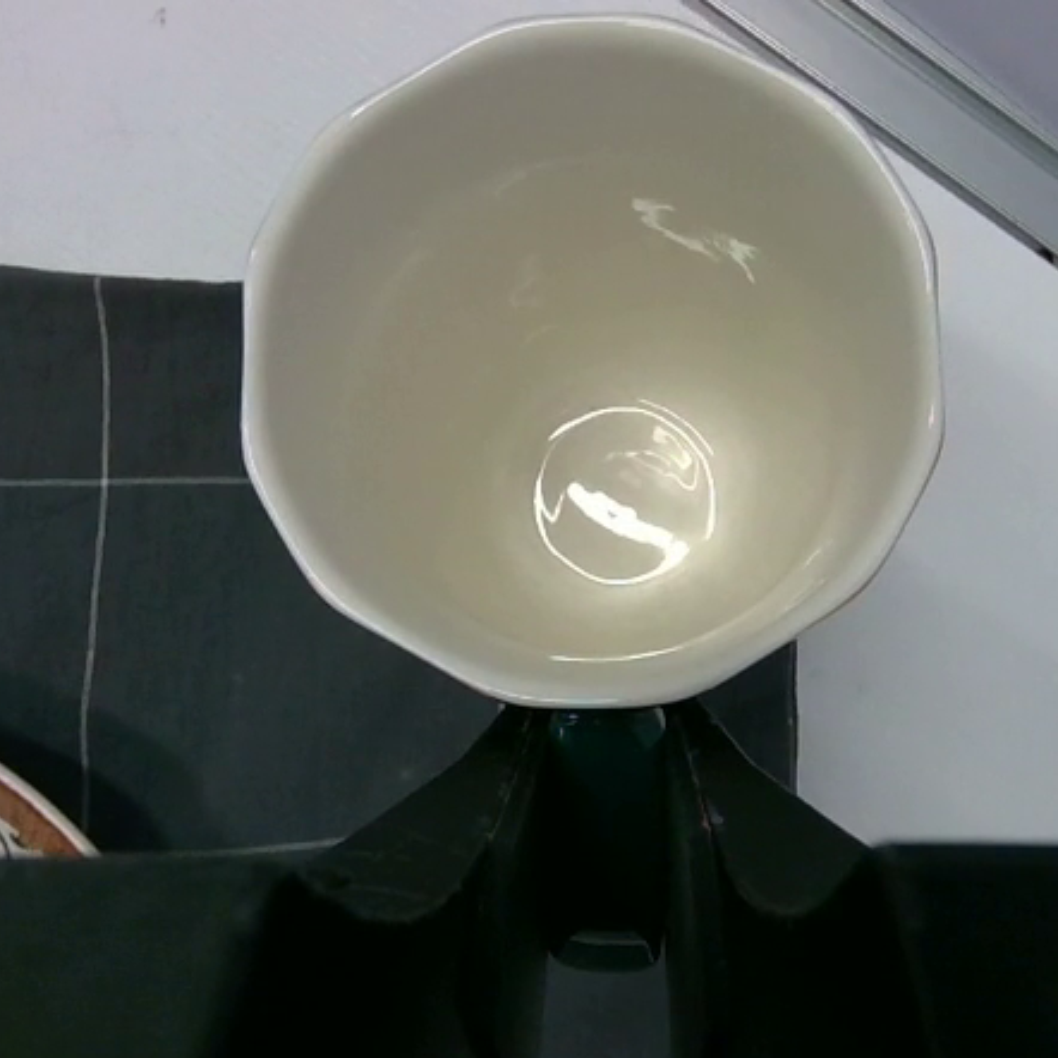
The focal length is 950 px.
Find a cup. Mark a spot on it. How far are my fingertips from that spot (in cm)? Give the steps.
Where the fingertips would meet: pixel (604, 703), depth ≈ 14.9 cm
Cup: pixel (594, 408), depth ≈ 13.0 cm
Ahead = object depth − fingertip depth = 13.0 − 14.9 = -1.9 cm
Right of the fingertips ≈ -0.1 cm
Down from the fingertips ≈ -4.3 cm
Distance = √(ahead² + right² + down²) = √((-1.9)² + (-0.1)² + (-4.3)²) = 4.7 cm
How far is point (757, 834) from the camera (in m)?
0.085
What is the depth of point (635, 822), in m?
0.118
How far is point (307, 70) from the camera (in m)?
0.249
